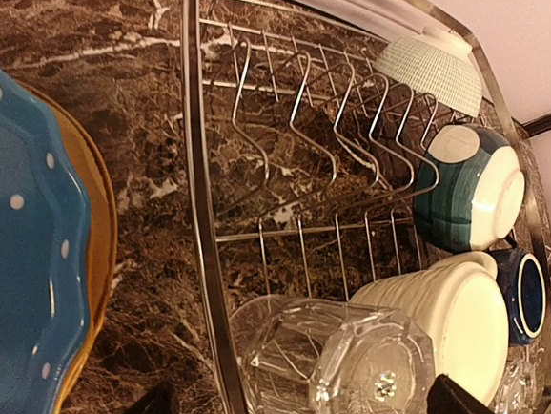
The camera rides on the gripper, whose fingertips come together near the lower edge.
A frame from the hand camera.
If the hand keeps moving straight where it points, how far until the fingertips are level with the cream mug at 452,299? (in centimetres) That'd be 6.4 cm.
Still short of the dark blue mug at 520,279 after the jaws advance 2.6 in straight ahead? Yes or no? Yes.
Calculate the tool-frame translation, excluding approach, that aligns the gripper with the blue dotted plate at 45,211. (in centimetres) Go 11.6 cm to the left and 4.6 cm up.
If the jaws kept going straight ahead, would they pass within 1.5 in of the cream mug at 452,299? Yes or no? No.
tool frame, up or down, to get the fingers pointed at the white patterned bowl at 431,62 The gripper should go up.
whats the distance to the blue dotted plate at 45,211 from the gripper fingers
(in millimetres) 133 mm away.
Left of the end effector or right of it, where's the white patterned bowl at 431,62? Easy: right.
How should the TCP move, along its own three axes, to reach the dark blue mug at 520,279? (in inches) The TCP reaches the dark blue mug at 520,279 after a tool-frame translation of 6.5 in to the right, 1.3 in down and 4.4 in forward.
